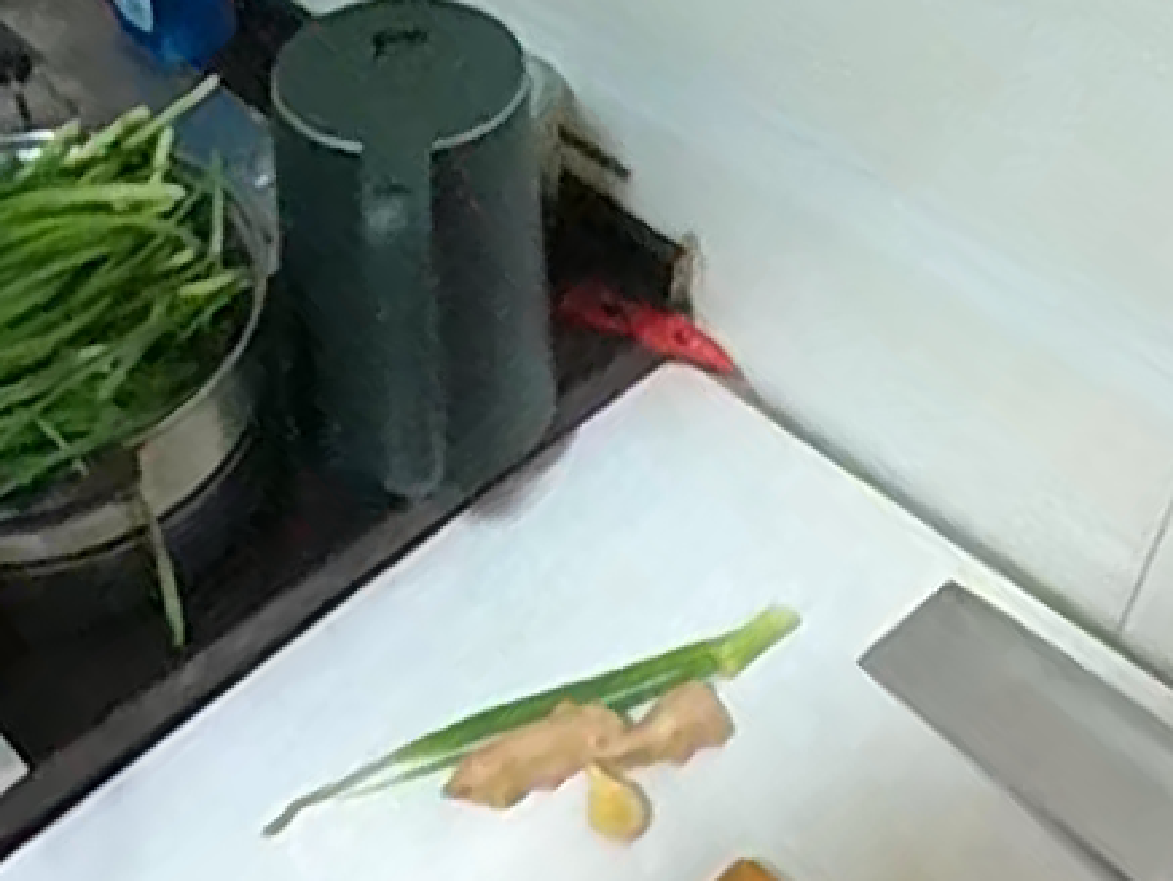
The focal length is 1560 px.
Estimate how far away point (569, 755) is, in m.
0.734
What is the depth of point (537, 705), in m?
0.768
